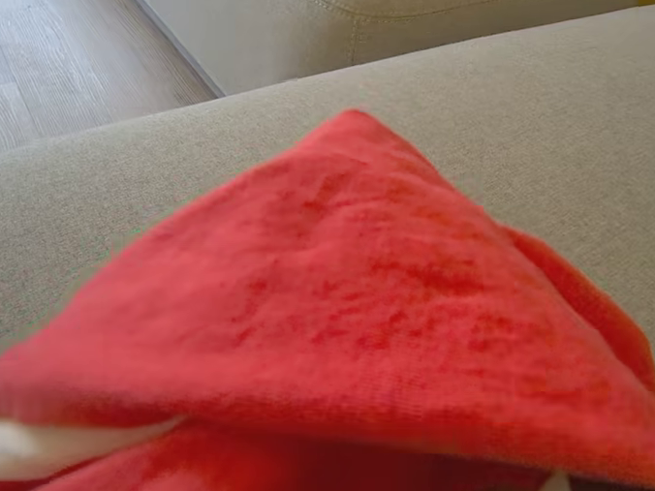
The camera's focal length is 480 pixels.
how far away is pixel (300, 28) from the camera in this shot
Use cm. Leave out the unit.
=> 52.0
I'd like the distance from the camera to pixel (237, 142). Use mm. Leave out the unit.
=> 297
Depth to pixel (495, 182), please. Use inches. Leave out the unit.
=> 10.7
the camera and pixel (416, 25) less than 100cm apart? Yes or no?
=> yes
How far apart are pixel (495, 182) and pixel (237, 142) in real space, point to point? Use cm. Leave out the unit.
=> 15.4
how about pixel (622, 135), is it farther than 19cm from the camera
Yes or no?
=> yes
